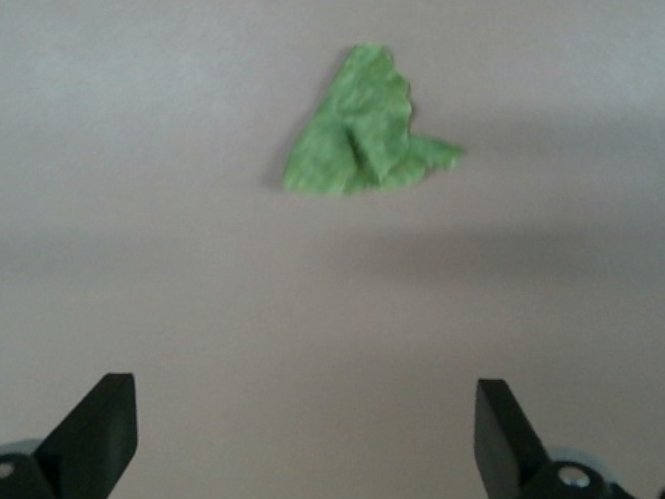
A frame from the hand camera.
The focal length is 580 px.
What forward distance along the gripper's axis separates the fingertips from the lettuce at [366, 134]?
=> About 0.262 m.
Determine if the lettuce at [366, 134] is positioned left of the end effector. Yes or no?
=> No.
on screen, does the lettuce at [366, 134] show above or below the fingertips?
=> Above.
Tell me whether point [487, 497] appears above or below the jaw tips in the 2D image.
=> Below.
